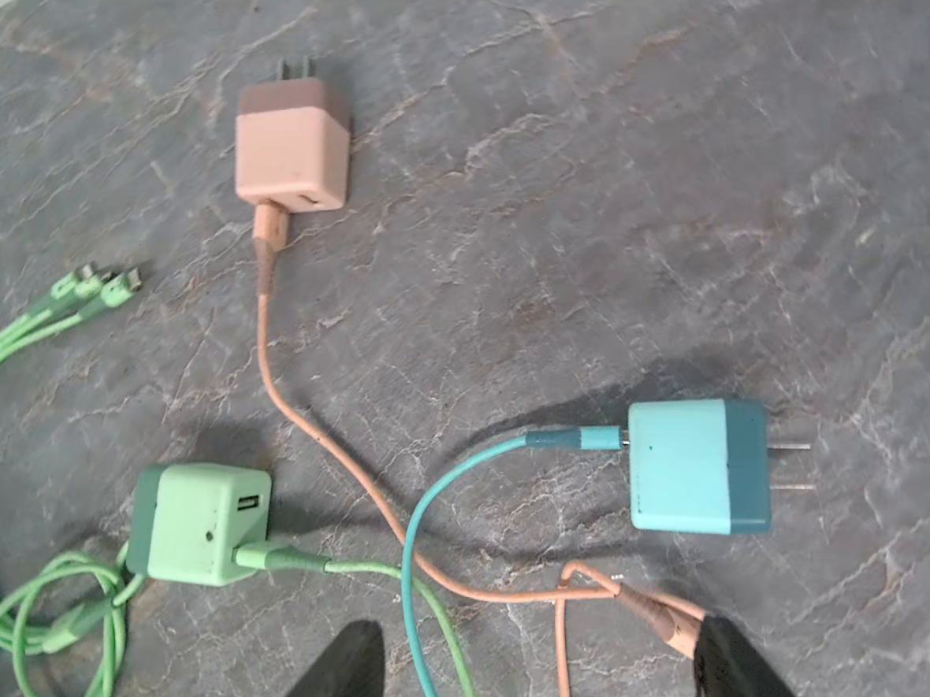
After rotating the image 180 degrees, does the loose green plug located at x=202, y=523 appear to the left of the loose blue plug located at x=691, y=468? no
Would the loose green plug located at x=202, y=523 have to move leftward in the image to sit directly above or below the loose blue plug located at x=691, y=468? no
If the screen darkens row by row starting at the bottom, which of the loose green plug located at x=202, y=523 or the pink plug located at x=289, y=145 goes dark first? the loose green plug
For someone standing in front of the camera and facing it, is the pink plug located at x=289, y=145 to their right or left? right
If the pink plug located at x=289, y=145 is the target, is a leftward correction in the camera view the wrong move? no
